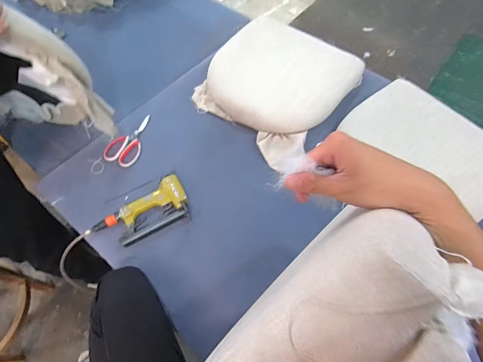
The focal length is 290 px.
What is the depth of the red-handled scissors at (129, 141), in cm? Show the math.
Edge pixels: (103, 155), (148, 122)
Real span across the line of sight ≈ 17.0 cm
Span in pixels = sqrt((148 - 103)^2 + (155 - 122)^2) = 56 px
Distance from the camera = focal length * real span / span in pixels = 290 * 17.0 / 56 = 88.0 cm
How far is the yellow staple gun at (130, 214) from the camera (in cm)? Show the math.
Edge pixels: (83, 234), (182, 184)
Real span across the line of sight ≈ 28.5 cm
Span in pixels = sqrt((182 - 83)^2 + (234 - 184)^2) = 111 px
Distance from the camera = focal length * real span / span in pixels = 290 * 28.5 / 111 = 74.5 cm
